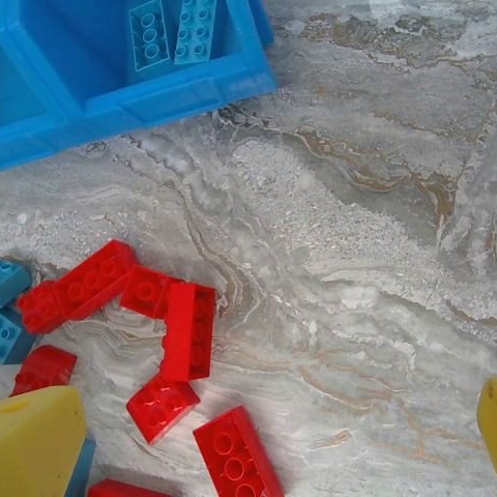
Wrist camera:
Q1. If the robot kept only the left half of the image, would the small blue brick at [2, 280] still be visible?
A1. Yes.

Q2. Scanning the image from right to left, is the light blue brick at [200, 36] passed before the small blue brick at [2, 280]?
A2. Yes.

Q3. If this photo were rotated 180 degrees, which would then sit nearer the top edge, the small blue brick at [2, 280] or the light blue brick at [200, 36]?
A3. The small blue brick.

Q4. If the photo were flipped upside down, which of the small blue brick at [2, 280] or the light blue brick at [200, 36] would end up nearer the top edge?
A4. The small blue brick.

